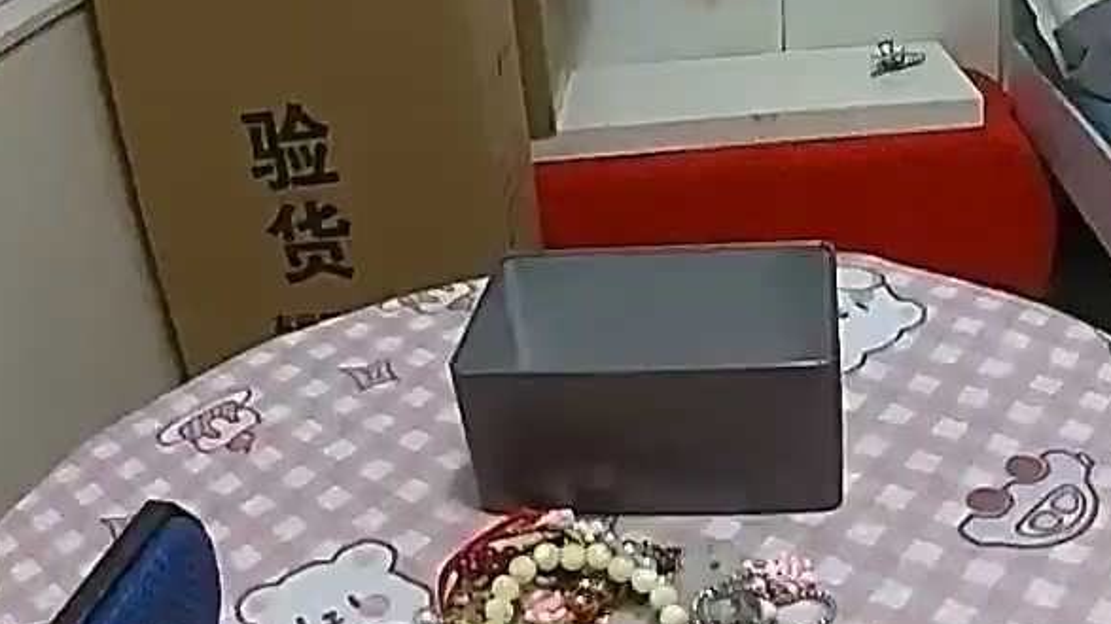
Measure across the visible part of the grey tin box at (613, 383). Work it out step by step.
Actual size ≈ 13.8 cm
Edges: (455, 388), (839, 376)
Size in the image = √((839 - 455)² + (388 - 376)²) = 384 px
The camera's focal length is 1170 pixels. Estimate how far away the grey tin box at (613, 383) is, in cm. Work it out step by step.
Depth = focal length × actual size / size in the image = 1170 × 13.8 / 384 = 42.0 cm
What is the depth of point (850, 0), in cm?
193.7
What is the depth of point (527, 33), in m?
1.62
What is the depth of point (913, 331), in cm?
53.1
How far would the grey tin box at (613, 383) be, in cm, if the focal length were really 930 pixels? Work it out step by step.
Depth = focal length × actual size / size in the image = 930 × 13.8 / 384 = 33.4 cm
